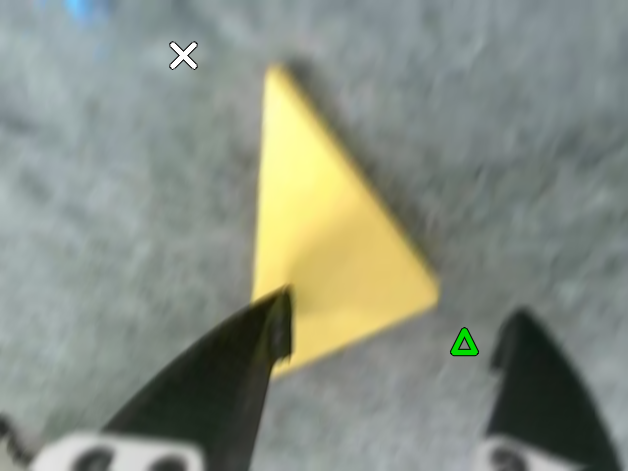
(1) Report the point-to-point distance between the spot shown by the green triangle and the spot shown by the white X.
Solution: approx 10.9 centimetres
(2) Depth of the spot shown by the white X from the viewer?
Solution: It's roughly 10.2 centimetres from the lens.
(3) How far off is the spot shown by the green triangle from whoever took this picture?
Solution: Its depth is about 13.4 centimetres.
